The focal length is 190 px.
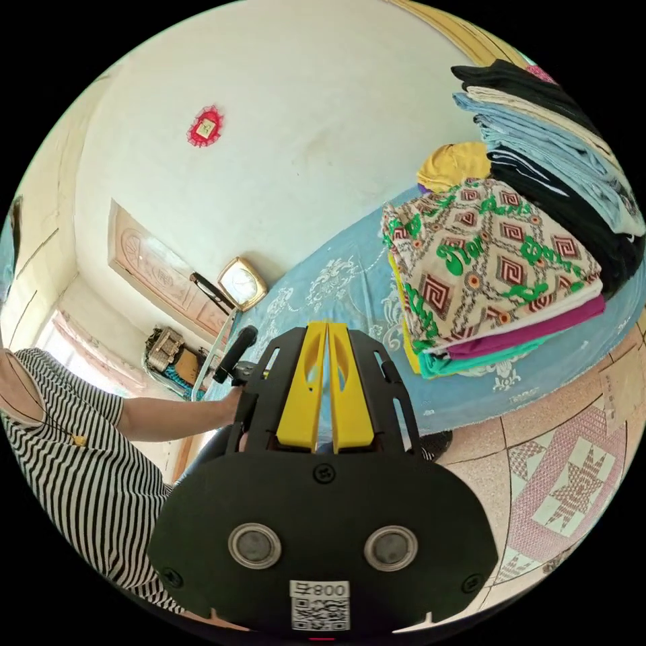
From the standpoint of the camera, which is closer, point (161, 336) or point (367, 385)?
point (367, 385)

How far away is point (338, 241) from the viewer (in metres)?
0.987

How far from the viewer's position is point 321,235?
1.090 meters

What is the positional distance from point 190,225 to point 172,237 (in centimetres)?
25.4

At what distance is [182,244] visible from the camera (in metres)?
1.180

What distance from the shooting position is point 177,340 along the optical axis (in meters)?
2.068

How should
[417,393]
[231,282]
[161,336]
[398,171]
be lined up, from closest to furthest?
[417,393]
[398,171]
[231,282]
[161,336]

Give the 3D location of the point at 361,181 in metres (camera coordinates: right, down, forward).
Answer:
(0.198, -0.785, 0.831)

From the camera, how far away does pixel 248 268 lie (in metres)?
1.247

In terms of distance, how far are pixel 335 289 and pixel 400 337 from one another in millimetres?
380

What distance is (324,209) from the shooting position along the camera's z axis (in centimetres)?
97.2

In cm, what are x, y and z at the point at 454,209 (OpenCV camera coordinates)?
(24.2, -21.8, 26.2)

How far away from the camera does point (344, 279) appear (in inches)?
27.53

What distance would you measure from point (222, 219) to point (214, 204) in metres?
0.123

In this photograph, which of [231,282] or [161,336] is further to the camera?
[161,336]

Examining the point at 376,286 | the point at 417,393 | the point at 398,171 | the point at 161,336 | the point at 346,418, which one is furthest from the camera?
the point at 161,336

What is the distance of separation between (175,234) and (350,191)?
134.4 cm

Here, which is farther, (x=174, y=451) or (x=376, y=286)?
(x=174, y=451)

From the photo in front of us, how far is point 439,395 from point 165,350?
2758 millimetres

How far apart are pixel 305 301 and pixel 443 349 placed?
68.2cm

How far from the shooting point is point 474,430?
47.8 cm

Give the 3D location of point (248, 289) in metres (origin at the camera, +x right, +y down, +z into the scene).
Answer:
(-0.594, -0.287, 1.380)

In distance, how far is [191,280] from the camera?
144.1cm
